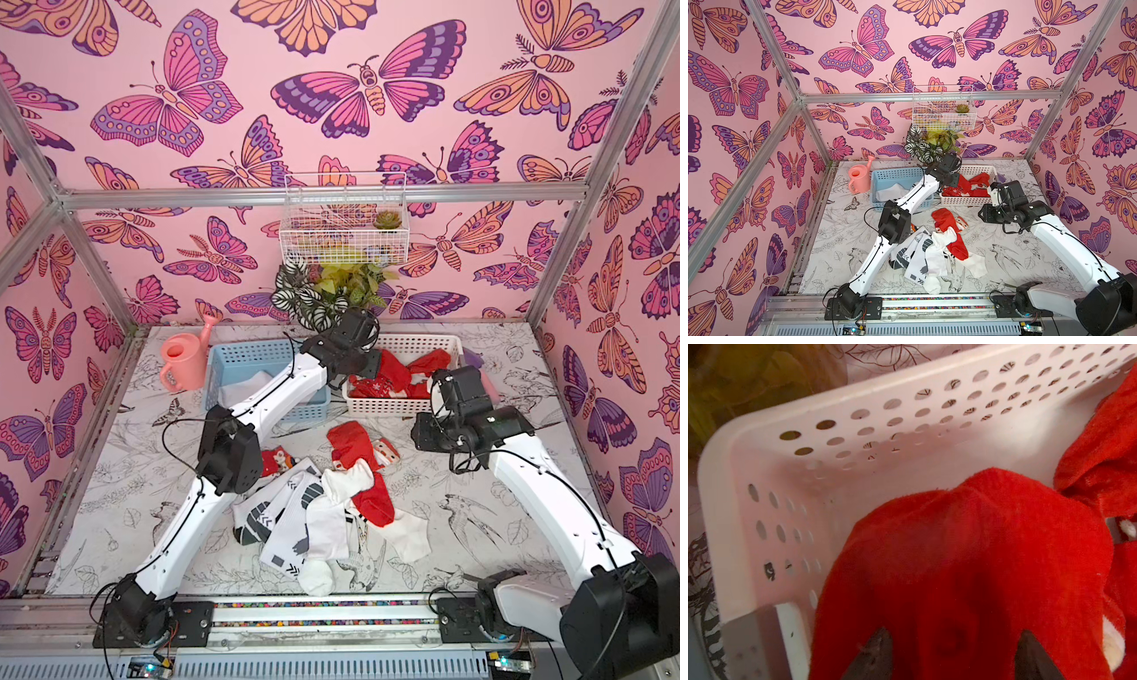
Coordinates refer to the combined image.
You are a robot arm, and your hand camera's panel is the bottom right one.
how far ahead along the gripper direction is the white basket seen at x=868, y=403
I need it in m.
0.062 meters
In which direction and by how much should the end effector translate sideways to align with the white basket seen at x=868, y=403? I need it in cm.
3.6 centimeters left
